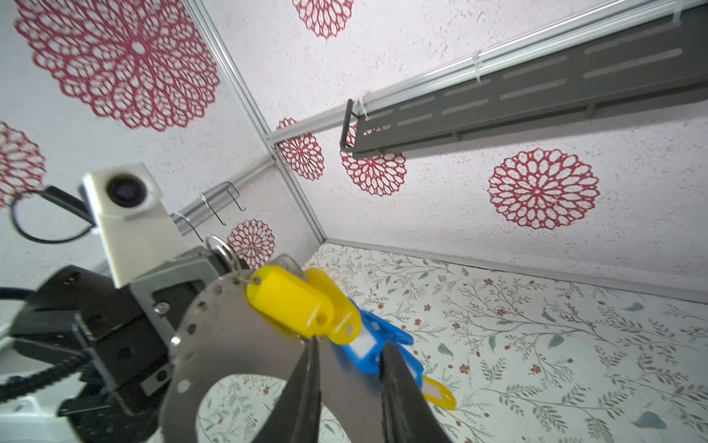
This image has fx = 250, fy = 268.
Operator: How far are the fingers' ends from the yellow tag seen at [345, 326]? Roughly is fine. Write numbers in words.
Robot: Four centimetres.
